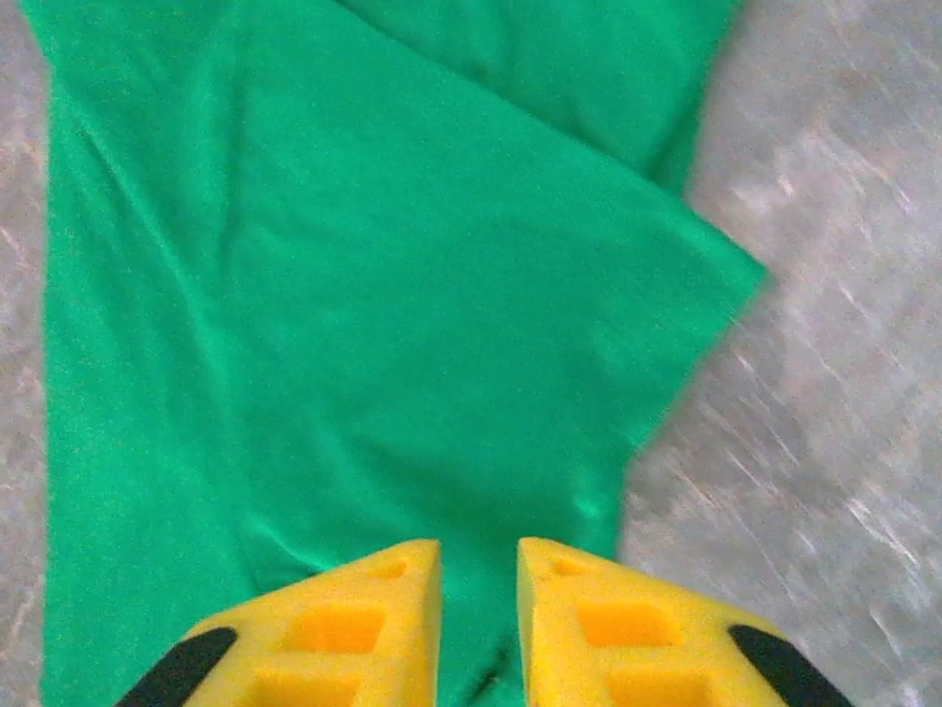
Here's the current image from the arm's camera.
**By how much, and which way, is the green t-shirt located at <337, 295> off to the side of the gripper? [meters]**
0.045 meters left

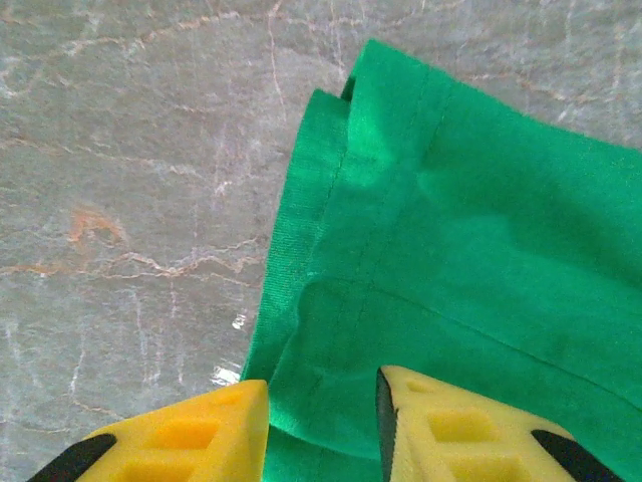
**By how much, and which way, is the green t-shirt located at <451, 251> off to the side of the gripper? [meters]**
0.036 meters right

